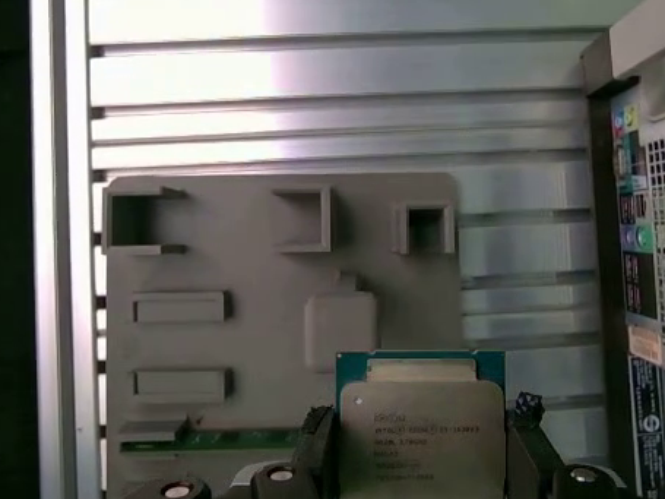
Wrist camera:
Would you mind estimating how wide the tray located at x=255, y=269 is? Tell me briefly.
About 6.2 inches across.

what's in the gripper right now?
a cpu

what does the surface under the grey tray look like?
It's shiny silver metal with dark parallel grooves running across it.

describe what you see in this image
A gripper holds a chip over a grey moulded tray with a green circuit board in it, on a grooved metal surface with computer ports visible at the right edge.

